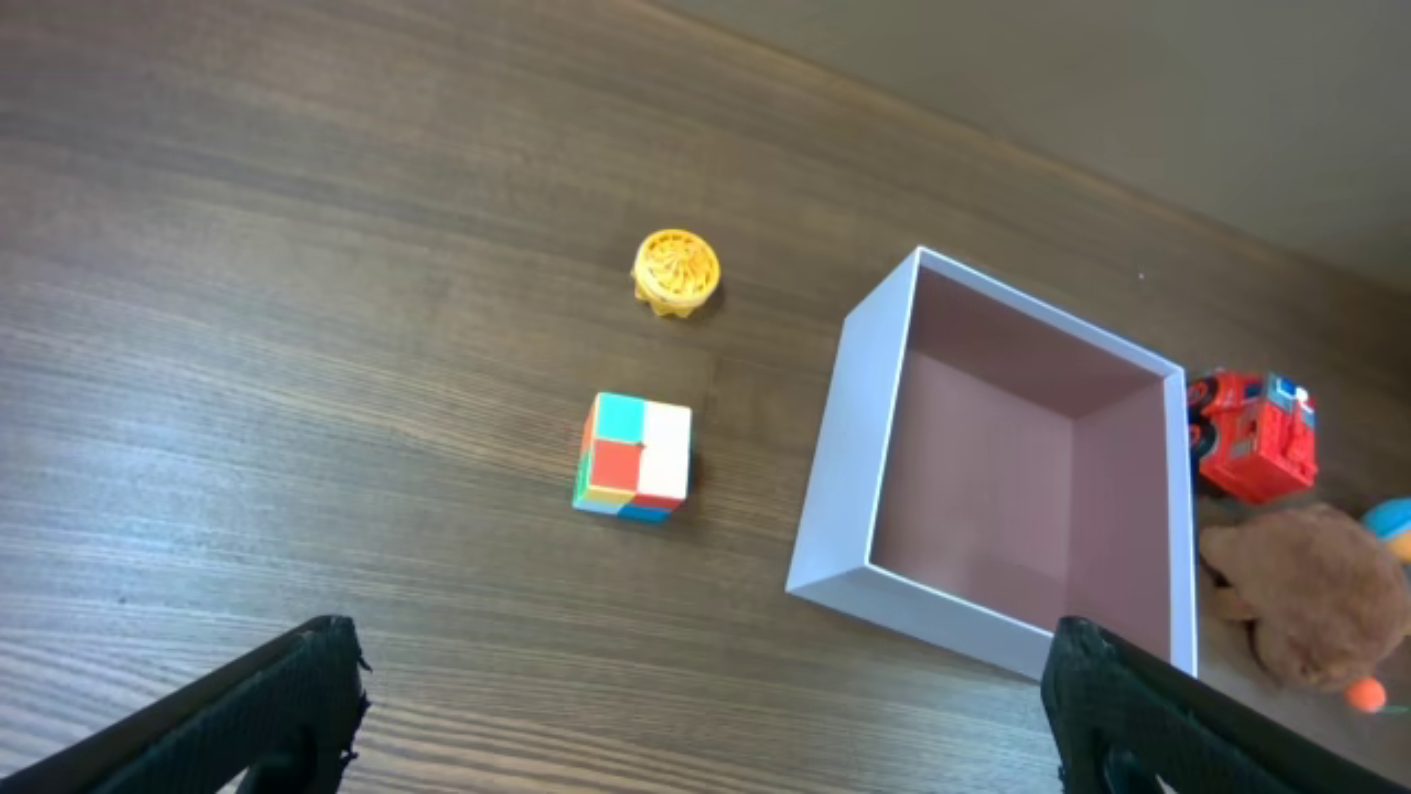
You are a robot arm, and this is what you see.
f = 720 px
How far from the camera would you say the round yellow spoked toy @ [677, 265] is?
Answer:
43.3cm
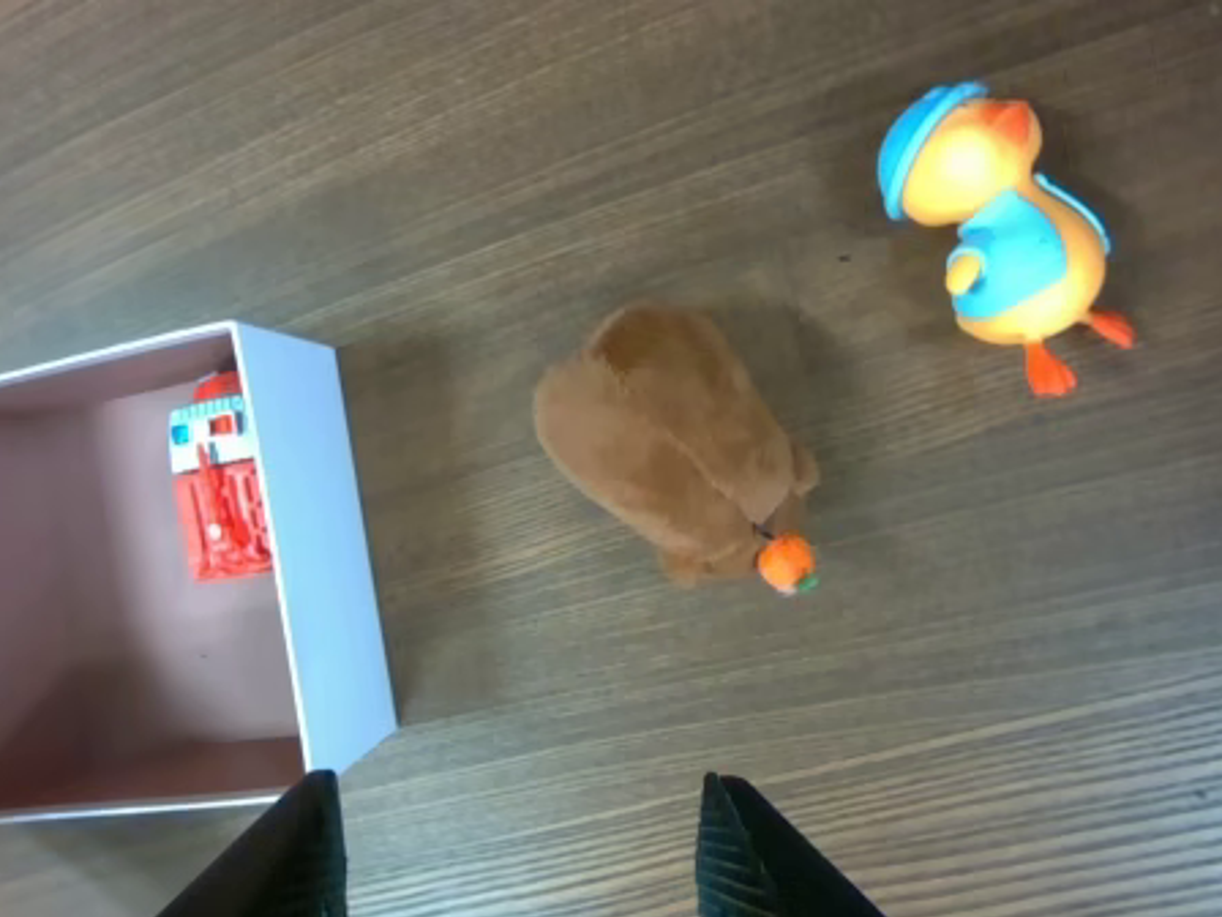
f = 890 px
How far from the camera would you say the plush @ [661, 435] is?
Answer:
31.5cm
